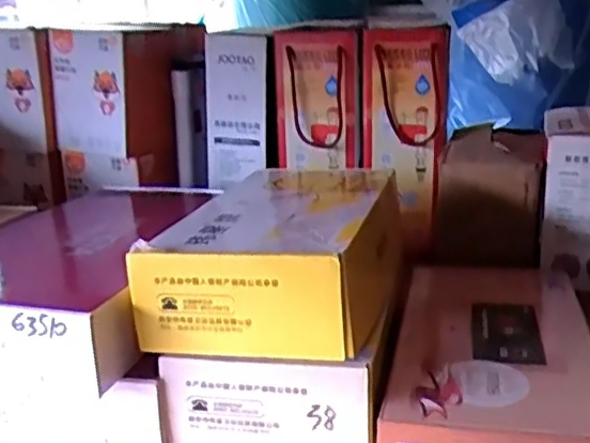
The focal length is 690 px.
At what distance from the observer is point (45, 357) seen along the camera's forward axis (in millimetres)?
541

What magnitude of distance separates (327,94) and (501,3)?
1158mm

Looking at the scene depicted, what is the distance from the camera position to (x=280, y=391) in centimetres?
53.9

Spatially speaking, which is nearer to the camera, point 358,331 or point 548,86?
point 358,331

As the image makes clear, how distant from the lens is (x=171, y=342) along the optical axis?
550 millimetres

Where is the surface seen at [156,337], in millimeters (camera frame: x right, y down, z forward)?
(-109, 91, 551)

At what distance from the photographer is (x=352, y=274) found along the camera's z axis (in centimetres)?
52.6

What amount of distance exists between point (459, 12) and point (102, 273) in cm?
157.5

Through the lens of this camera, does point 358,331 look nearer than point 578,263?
Yes

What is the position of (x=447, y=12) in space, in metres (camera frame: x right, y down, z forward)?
(0.451, -0.619, 1.996)

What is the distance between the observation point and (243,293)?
1.688 ft

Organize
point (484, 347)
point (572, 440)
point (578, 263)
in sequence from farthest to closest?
1. point (578, 263)
2. point (484, 347)
3. point (572, 440)

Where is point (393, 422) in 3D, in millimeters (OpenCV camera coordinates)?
(73, 148, 506)

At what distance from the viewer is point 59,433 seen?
584mm

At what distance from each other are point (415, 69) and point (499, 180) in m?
0.195

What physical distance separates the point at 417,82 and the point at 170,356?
0.534 meters

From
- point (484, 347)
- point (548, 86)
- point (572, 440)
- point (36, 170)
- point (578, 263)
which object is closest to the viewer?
point (572, 440)

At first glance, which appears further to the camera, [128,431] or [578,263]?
[578,263]

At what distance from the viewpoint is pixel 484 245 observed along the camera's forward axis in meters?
0.877

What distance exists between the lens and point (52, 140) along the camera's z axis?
89.0cm

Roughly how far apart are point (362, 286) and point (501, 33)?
4.816ft

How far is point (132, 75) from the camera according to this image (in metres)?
0.826

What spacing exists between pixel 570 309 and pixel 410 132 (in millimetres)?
352
